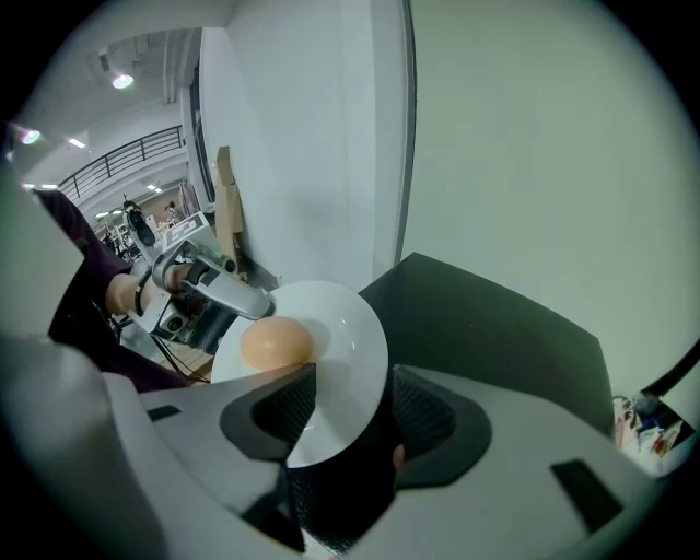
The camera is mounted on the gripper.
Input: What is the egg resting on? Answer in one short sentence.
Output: The egg is resting on a white plate.
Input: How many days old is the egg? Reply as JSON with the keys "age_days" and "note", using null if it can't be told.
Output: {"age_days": null, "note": "The photo can't show how old the egg is."}
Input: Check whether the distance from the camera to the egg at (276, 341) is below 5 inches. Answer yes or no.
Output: Yes
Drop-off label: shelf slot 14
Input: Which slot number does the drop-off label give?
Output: Slot 14
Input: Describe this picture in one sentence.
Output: A wide-angle view past a gripper's two dark-tipped jaws shows a brown egg on a white plate, with another gripper held by a person's hand on the left and a bright indoor space behind.
